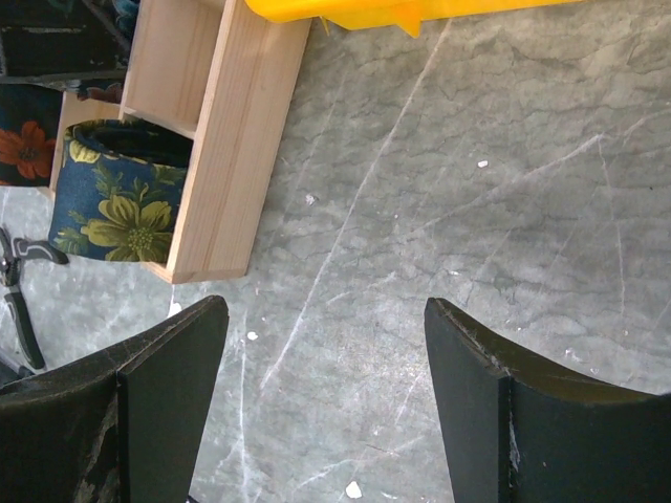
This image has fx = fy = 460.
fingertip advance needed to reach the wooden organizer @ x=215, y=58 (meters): 0.13
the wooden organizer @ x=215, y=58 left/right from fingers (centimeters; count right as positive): -6
